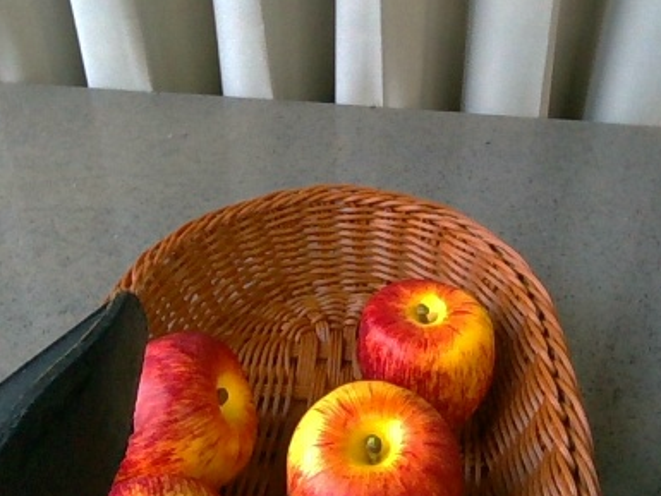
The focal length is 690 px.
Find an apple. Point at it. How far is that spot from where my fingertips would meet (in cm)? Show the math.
Where the fingertips would meet: at (413, 317), depth ~ 10.2 cm
Apple: at (373, 455), depth ~ 27.0 cm
Forward = object depth - fingertip depth = 27.0 - 10.2 = 16.8 cm
Right of the fingertips ~ -0.1 cm
Down from the fingertips ~ 9.1 cm
Straight-line distance = sqrt(forward**2 + right**2 + down**2) = sqrt(16.8**2 + (-0.1)**2 + 9.1**2) = 19.1 cm
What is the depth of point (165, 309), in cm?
38.2
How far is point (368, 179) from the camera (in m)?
0.581
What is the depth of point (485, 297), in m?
0.381
